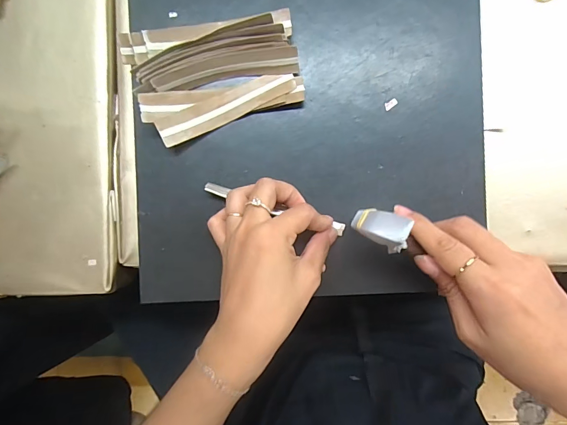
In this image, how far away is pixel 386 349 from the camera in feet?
1.354

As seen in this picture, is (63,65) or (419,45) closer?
(419,45)

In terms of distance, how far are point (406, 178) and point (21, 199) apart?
1.160ft

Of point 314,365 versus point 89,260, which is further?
point 314,365

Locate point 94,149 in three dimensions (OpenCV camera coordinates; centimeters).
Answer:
(-17.8, -5.9, 32.9)

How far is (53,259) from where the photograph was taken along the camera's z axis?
1.078ft

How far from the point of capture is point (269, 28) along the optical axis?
0.898 feet

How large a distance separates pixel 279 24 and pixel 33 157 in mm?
256

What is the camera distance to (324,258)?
269 mm

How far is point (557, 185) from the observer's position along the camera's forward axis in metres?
0.317

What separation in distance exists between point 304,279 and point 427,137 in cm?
16.4

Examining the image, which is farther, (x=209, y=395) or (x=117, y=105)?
(x=117, y=105)

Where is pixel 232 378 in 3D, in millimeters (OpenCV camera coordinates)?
(-34, 111, 232)

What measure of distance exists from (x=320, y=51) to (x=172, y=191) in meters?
0.178

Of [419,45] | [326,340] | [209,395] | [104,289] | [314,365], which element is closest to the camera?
[209,395]

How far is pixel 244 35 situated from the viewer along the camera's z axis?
0.276 metres

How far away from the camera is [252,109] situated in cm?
29.9

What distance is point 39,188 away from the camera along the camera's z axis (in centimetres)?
32.9

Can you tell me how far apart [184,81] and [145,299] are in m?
0.192

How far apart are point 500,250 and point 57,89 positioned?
0.393 meters

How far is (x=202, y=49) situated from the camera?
0.924ft

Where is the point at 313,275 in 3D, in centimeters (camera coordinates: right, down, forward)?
(2.2, 4.5, 25.1)

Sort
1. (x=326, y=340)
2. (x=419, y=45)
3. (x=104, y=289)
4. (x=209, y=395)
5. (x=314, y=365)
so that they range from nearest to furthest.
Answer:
(x=209, y=395) < (x=419, y=45) < (x=104, y=289) < (x=314, y=365) < (x=326, y=340)
